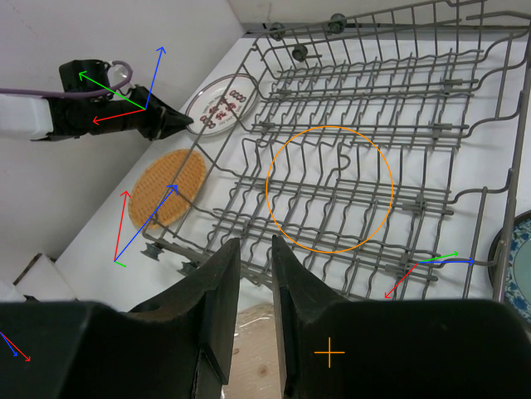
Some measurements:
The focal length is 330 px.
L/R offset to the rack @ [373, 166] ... 158mm right
